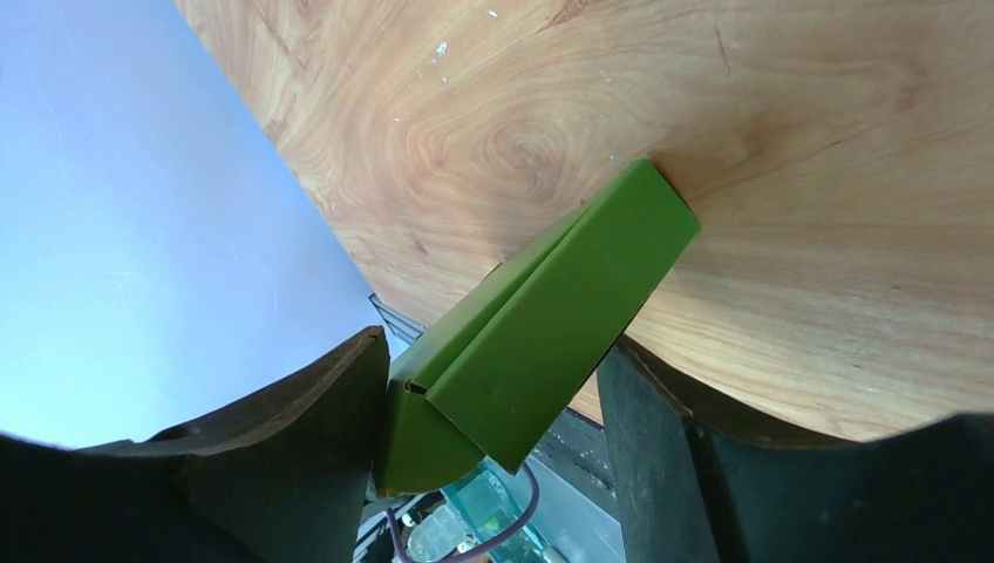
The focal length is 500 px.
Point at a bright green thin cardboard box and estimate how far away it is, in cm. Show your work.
Location: (491, 372)
Edges: (380, 491), (676, 195)
Apparent size = √((676 - 380)² + (491 - 195)²) = 419 px
Physical size ≈ 10.1 cm
Distance from the camera = focal length × physical size / apparent size = 500 × 10.1 / 419 = 12.1 cm
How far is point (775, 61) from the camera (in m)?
0.09
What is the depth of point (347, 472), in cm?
10.5
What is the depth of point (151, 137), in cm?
60.4
